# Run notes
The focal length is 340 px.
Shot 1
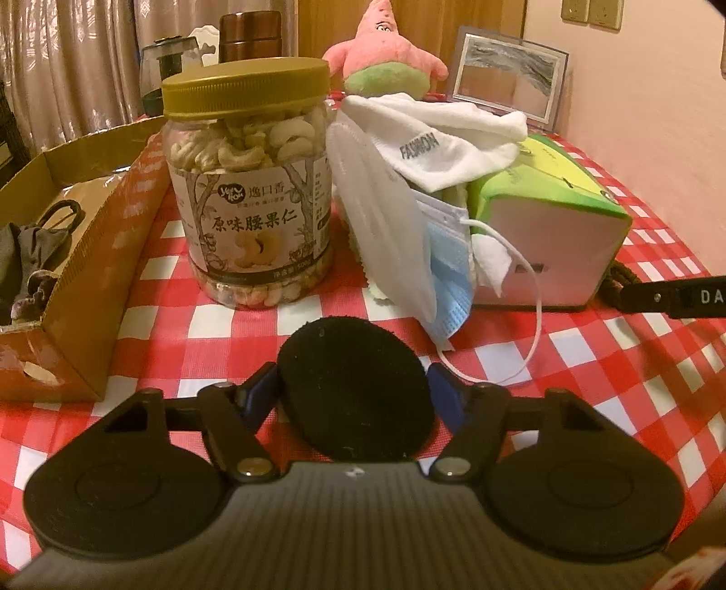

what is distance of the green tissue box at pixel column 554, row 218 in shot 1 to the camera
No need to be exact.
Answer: about 0.15 meters
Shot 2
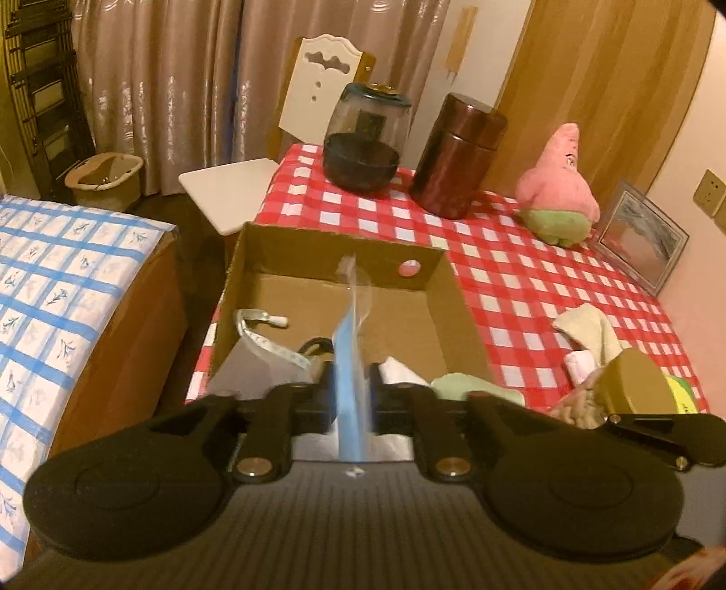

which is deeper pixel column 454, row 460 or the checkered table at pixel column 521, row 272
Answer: the checkered table at pixel column 521, row 272
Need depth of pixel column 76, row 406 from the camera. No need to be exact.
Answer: about 0.45 meters
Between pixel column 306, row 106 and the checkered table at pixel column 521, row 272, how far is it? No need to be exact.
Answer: about 0.94 meters
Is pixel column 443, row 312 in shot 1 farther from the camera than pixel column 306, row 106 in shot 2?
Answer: no
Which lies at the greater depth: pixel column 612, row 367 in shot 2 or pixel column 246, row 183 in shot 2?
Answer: pixel column 246, row 183 in shot 2
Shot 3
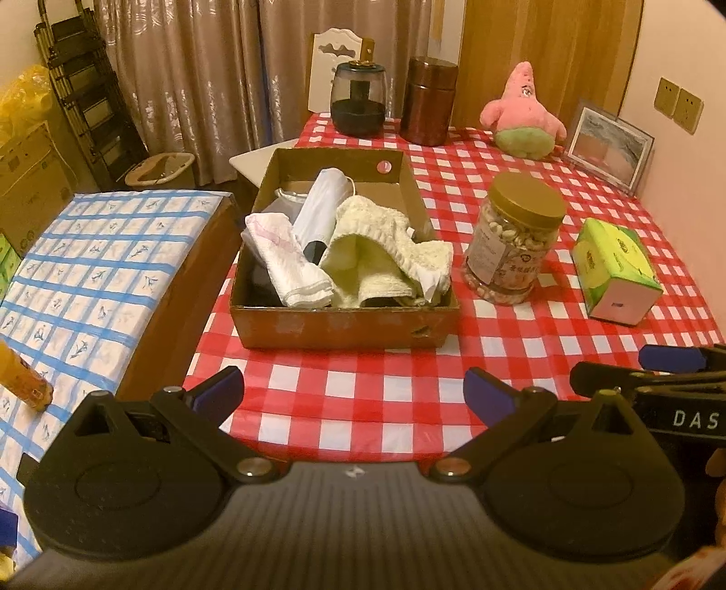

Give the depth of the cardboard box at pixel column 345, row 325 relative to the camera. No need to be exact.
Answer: about 0.31 meters
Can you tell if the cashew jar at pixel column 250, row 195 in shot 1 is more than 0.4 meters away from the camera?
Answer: no
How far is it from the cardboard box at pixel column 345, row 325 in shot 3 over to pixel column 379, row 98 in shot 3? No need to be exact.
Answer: about 0.59 meters
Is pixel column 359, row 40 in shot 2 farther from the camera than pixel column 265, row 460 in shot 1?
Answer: yes
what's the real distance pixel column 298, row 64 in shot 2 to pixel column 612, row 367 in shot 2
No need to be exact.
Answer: about 1.25 meters
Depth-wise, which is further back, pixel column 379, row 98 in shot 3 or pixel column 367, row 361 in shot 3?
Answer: pixel column 379, row 98 in shot 3
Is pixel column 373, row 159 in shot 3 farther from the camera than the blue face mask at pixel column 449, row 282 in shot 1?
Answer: yes
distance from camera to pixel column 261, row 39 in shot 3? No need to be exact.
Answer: about 1.32 meters
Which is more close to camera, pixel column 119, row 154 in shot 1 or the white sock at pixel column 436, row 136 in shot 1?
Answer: the white sock at pixel column 436, row 136 in shot 1
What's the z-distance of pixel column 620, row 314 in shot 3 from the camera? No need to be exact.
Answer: about 0.35 meters
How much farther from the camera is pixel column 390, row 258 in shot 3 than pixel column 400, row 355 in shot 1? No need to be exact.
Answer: 0.17 meters
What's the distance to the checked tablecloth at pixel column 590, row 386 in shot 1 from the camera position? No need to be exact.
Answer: about 0.16 meters
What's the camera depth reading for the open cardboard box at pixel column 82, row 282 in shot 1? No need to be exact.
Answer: about 0.14 meters
